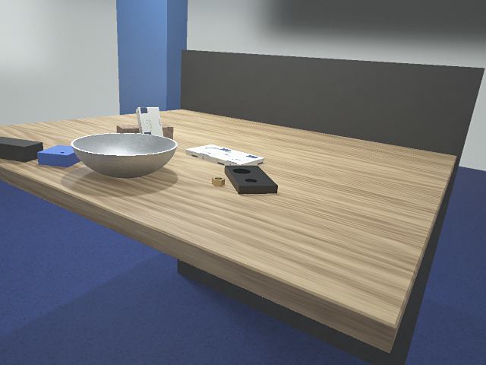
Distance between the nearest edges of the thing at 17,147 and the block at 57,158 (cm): 1.9
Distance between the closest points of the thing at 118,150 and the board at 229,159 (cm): 9.3
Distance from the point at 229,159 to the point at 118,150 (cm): 21.9
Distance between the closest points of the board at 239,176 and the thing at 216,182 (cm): 1.3
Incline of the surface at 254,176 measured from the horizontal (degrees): 2
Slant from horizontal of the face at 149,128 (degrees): 64
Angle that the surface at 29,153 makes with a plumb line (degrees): 0
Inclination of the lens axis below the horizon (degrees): 18
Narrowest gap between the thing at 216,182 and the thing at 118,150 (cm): 8.1
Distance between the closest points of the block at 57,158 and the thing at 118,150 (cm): 2.7
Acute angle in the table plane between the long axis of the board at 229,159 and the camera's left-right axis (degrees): 38
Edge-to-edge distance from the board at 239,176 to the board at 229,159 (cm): 1.7
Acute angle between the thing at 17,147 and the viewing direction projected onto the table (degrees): 78
